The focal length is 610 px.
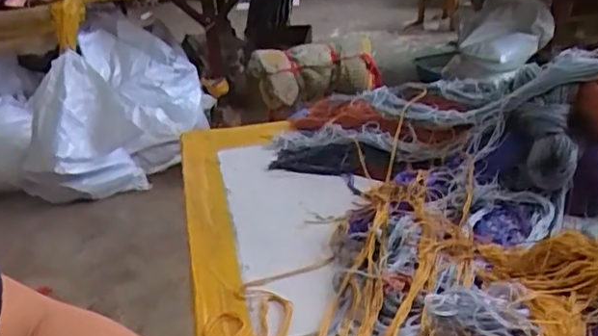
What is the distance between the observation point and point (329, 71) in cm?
190.3

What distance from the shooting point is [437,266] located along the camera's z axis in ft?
1.745

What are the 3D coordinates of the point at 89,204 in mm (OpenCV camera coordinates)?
(-792, 138, 2312)

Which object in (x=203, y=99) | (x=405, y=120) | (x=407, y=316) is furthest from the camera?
(x=203, y=99)

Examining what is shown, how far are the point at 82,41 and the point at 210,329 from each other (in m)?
1.994

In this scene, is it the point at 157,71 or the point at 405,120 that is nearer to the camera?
the point at 405,120

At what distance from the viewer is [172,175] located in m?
2.194

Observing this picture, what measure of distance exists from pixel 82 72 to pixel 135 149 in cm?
37.7

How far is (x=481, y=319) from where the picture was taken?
405 mm

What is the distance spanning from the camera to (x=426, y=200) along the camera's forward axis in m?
0.617

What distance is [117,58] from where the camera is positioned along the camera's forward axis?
2.398 metres

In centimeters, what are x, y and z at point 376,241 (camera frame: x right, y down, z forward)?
(7.3, 6.9, 57.7)

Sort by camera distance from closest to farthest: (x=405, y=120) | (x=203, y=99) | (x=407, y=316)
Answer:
(x=407, y=316) < (x=405, y=120) < (x=203, y=99)

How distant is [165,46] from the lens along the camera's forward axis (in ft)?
8.137

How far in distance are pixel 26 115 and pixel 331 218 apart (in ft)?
6.485

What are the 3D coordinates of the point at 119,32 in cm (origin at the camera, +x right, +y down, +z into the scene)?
(-72.4, -54.7, 246.0)

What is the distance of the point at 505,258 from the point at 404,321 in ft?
0.370

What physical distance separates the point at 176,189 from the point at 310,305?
5.350 ft

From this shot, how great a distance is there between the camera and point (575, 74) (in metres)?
0.634

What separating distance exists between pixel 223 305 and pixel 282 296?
0.053 metres

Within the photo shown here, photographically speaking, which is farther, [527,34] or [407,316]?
[527,34]

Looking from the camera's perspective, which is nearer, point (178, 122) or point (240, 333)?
point (240, 333)

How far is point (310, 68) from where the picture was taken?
200.5cm
